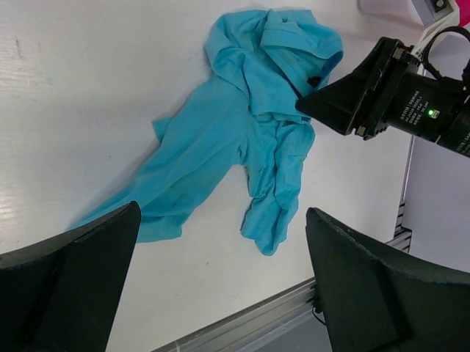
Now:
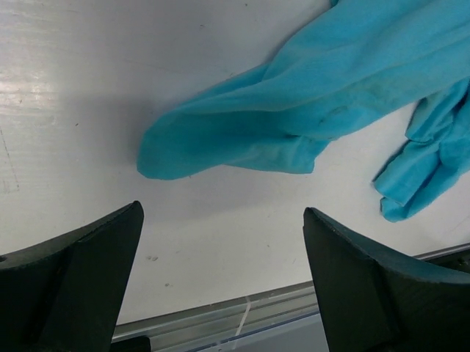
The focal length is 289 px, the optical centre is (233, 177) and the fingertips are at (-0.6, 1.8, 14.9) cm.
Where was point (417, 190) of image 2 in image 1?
[272, 229]
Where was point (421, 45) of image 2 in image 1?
[197, 160]
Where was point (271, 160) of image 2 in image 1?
[149, 235]
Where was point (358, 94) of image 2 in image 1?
[188, 186]
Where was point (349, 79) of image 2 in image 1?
[166, 185]
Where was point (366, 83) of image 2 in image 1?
[184, 181]
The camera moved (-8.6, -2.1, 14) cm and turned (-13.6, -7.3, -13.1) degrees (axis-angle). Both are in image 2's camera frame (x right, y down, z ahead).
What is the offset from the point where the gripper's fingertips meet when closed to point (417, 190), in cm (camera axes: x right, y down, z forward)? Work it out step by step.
In image 1: (272, 229)
Lens distortion: small
With the camera's turn undone = (272, 229) rotated by (13.6, 7.3, 13.1) degrees = (304, 172)
Shift in x = 304 - 417 = -113 px
Pixels from centre = 304 - 233 = 71 px
Depth = (focal length * move right - pixels from centre * move ahead) / shift = (289 * (-8.6) - 71 * 14) / (-113) = (-2485.4 - 994) / (-113) = -3479.4 / (-113) = 30.8 cm
Right of the camera ≈ 19.9 cm
Down from the camera ≈ 1.3 cm
From the fingertips = (right, down, depth) - fingertips = (19.9, 1.3, 30.8) - (-0.6, 1.8, 14.9) = (20.5, -0.5, 15.9) cm
Would closing now pinch that exact spot? no
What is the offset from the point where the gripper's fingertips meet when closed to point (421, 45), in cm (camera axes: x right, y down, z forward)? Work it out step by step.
In image 1: (197, 160)
Lens distortion: small
With the camera's turn undone = (197, 160) rotated by (13.6, 7.3, 13.1) degrees = (246, 86)
Shift in x = 246 - 421 = -175 px
Pixels from centre = 246 - 233 = 13 px
Depth = (focal length * move right - pixels from centre * move ahead) / shift = (289 * (-8.6) - 13 * 14) / (-175) = (-2485.4 - 182) / (-175) = -2667.4 / (-175) = 15.2 cm
Right of the camera ≈ 10.0 cm
Down from the camera ≈ -7.1 cm
From the fingertips = (right, down, depth) - fingertips = (10.0, -7.1, 15.2) - (-0.6, 1.8, 14.9) = (10.6, -8.9, 0.3) cm
Would closing now pinch that exact spot? no
